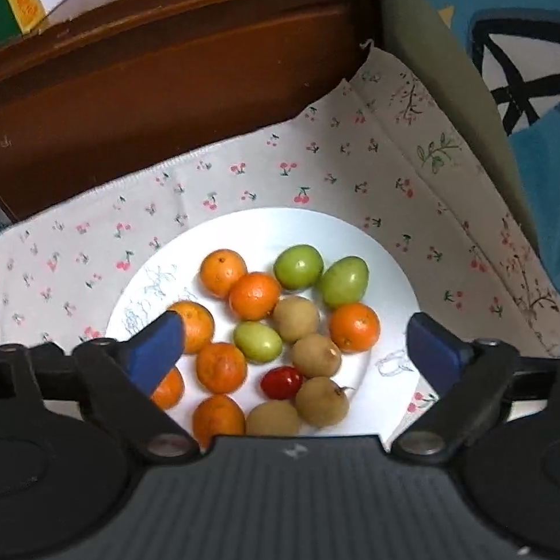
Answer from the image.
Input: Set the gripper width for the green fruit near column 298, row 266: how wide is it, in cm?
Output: It measures about 3.1 centimeters.
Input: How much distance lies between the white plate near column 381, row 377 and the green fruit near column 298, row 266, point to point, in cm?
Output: That's roughly 8.6 centimeters.
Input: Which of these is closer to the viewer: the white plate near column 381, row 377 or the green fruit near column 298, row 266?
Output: The white plate is nearer.
